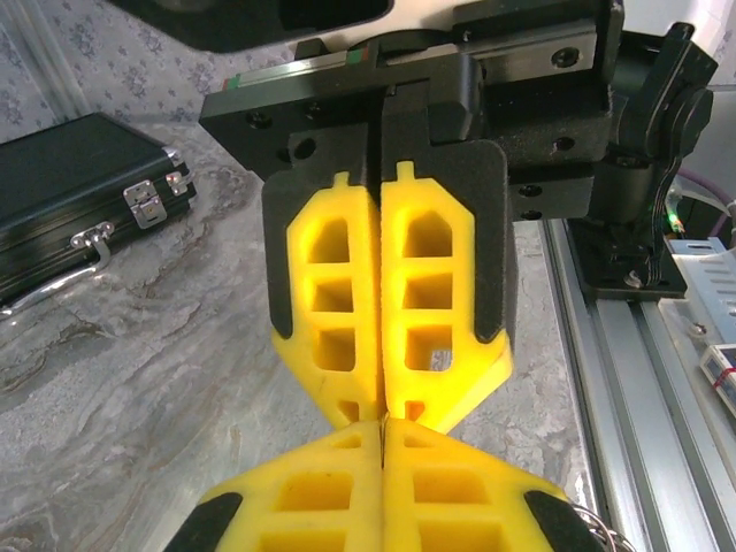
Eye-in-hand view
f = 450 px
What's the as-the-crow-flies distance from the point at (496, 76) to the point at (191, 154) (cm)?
about 53.5 centimetres
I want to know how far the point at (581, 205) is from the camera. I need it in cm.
about 13.3 centimetres
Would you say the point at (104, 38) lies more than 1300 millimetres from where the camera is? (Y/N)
N
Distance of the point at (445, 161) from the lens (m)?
about 0.092 metres
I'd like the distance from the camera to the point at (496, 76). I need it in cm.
about 10.5 centimetres
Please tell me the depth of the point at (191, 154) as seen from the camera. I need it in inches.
about 22.1 inches
